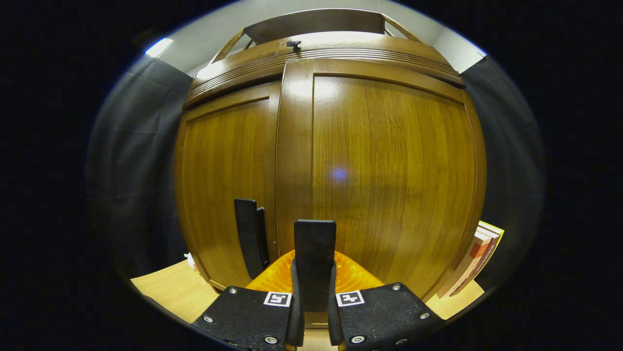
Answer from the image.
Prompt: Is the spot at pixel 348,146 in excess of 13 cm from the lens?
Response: yes

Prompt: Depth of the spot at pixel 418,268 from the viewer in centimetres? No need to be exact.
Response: 18

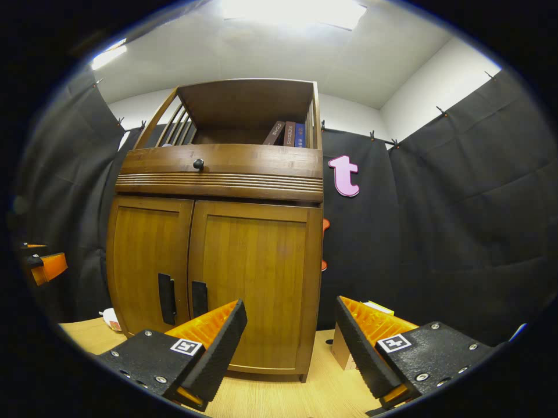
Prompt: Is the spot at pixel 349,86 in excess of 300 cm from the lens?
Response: no

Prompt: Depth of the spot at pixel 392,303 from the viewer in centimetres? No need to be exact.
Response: 84

